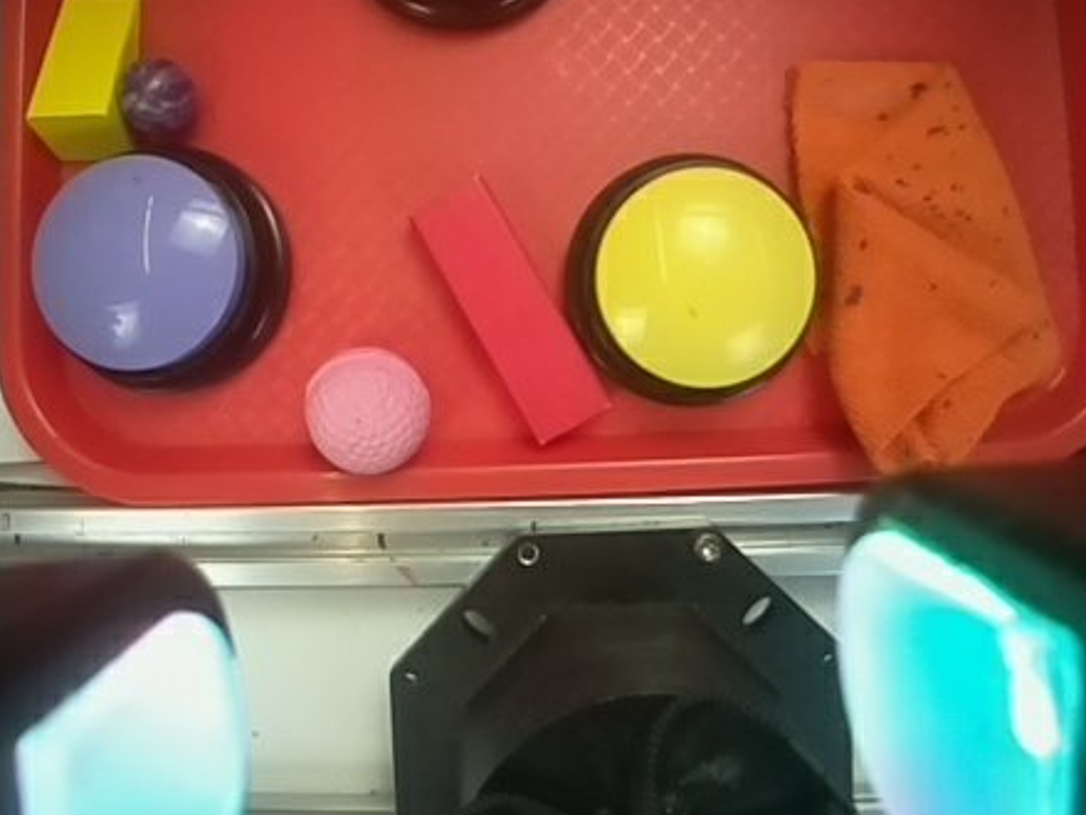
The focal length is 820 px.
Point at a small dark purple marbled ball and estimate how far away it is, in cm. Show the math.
Location: (159, 92)
Opposite edges: (122, 102), (196, 102)
Size in pixels = 196 - 122 = 74 px
Real size ≈ 2.4 cm
Distance from the camera = focal length · real size / size in pixels = 820 · 2.4 / 74 = 26.6 cm
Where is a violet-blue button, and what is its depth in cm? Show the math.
Location: (141, 260)
Opposite edges: (33, 266), (248, 266)
Size in pixels = 248 - 33 = 215 px
Real size ≈ 7.3 cm
Distance from the camera = focal length · real size / size in pixels = 820 · 7.3 / 215 = 27.8 cm
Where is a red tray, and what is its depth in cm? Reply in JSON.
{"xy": [613, 77], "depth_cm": 30.1}
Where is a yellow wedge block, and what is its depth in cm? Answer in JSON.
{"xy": [87, 72], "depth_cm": 27.5}
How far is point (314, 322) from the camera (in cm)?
29.4
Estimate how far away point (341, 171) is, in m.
0.297
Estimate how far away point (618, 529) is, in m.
0.289
